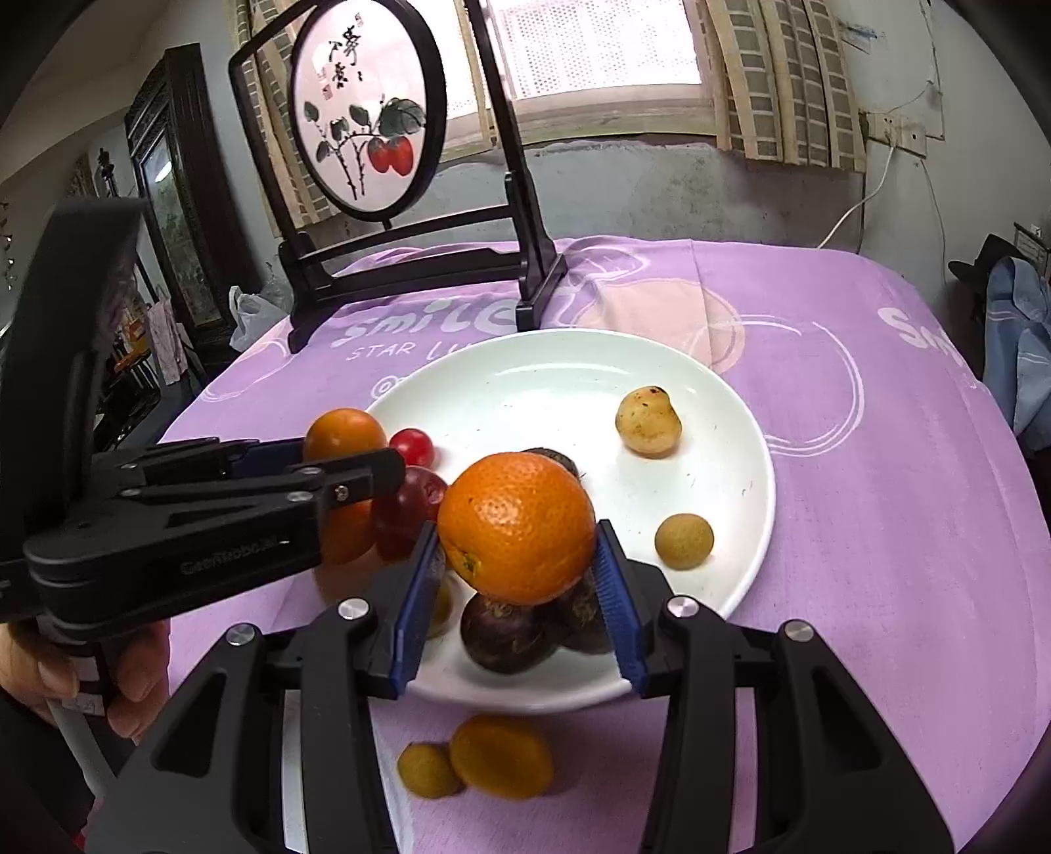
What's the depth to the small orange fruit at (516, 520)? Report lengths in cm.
roughly 10.1 cm
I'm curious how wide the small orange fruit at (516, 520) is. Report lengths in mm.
roughly 44 mm
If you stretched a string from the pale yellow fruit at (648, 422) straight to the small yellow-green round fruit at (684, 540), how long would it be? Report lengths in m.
roughly 0.072 m
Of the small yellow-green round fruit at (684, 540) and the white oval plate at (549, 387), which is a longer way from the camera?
the white oval plate
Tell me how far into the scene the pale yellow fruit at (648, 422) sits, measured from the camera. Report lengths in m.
roughly 0.212 m
